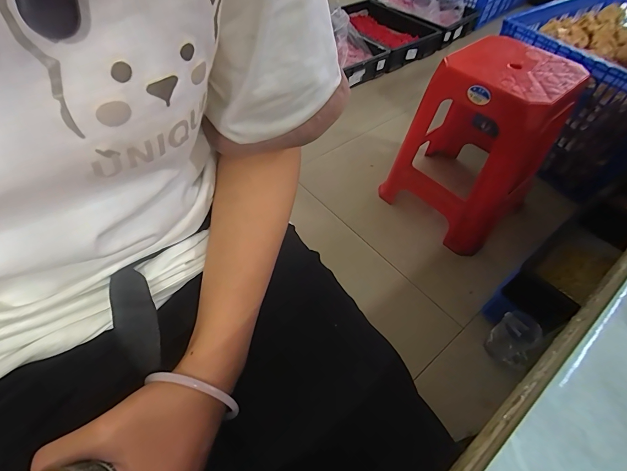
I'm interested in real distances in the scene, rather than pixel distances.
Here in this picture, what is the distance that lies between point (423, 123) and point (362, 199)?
374 mm

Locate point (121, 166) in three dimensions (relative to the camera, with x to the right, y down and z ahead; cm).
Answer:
(-9.4, -3.4, 16.6)

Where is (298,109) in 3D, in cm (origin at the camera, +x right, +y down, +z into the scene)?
(-1.1, -8.9, 23.8)

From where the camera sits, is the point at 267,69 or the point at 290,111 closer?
the point at 267,69

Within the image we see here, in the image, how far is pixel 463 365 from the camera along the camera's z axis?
0.941m

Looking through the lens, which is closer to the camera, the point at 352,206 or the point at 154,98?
the point at 154,98

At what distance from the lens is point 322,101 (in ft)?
0.825

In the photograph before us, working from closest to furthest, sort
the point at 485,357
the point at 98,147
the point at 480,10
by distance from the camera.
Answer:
the point at 98,147
the point at 485,357
the point at 480,10

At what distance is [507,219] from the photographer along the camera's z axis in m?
1.289

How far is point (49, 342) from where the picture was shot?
8.50 inches

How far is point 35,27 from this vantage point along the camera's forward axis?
11.7 centimetres

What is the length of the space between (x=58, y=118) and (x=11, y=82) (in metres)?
0.018

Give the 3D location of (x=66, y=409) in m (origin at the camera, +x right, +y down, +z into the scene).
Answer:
(-0.159, 0.112, 0.217)

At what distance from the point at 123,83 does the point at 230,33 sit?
0.082m

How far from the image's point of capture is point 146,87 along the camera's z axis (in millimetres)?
149

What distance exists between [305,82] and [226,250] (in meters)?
0.130

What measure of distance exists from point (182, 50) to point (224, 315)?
0.529ft

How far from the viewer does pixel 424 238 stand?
3.718 feet

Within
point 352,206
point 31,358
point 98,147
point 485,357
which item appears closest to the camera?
point 98,147

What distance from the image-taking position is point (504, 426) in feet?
0.326

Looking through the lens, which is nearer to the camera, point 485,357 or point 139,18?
point 139,18

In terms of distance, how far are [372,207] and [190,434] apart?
1.134m

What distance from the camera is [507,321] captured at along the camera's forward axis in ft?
2.797
